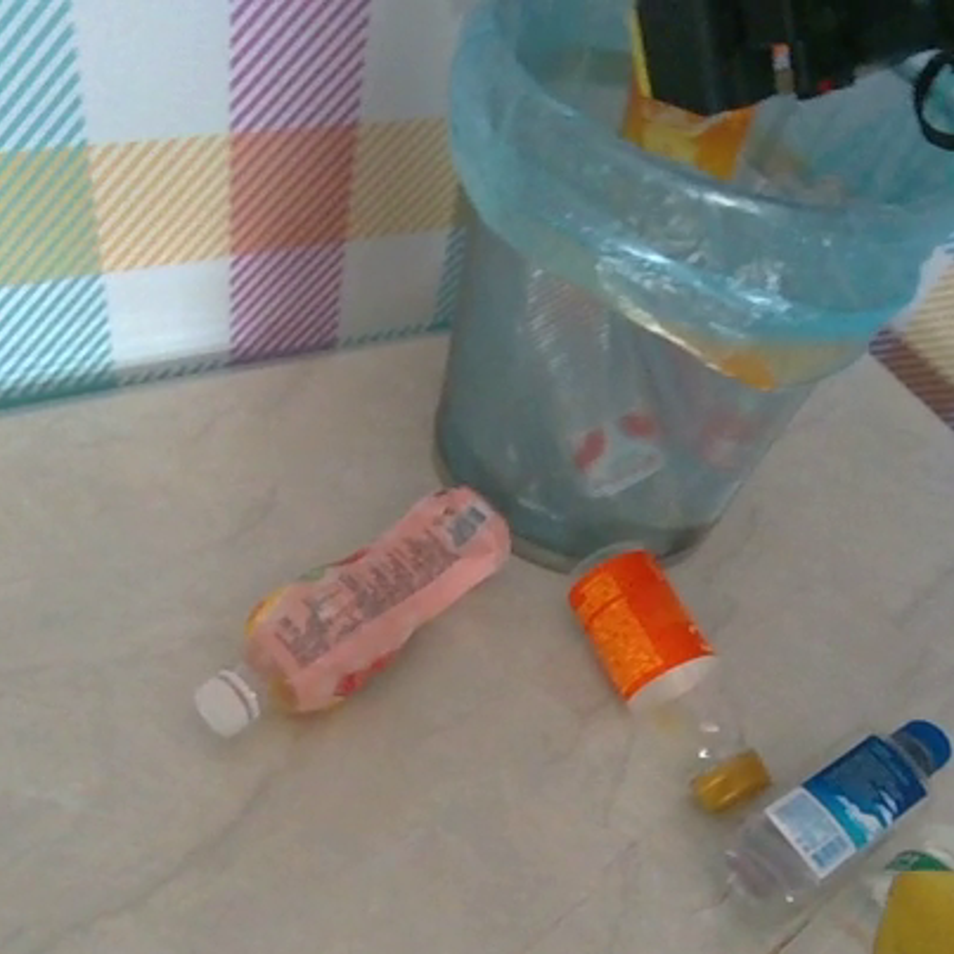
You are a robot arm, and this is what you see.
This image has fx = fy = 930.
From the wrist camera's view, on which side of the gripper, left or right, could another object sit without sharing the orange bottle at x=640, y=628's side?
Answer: left
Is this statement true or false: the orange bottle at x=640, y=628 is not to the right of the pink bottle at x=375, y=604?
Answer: false
